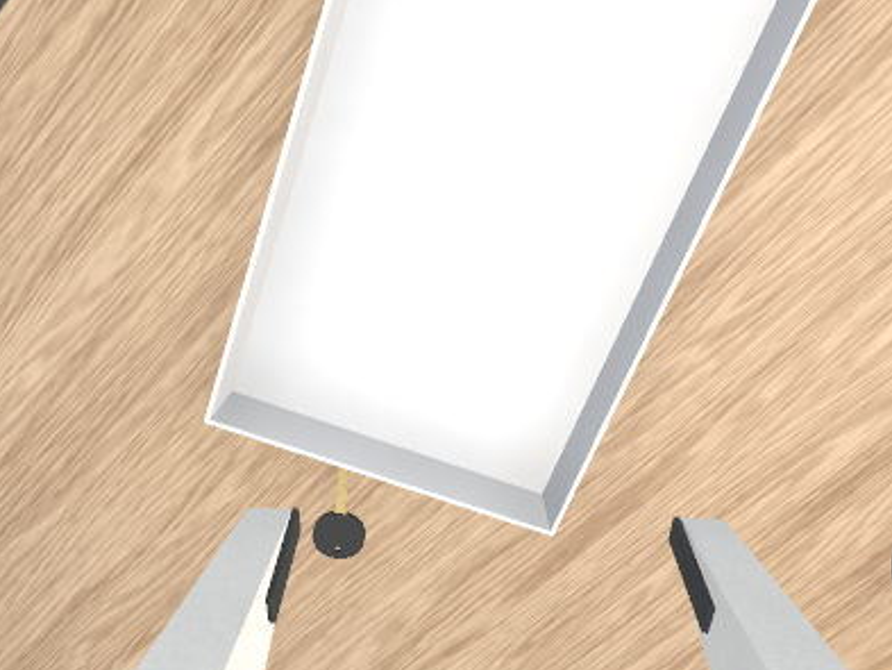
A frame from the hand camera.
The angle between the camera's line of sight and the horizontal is 72°.
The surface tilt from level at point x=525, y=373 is 0°.
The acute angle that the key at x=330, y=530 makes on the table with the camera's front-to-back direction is 3°.
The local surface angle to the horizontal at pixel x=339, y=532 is 0°.
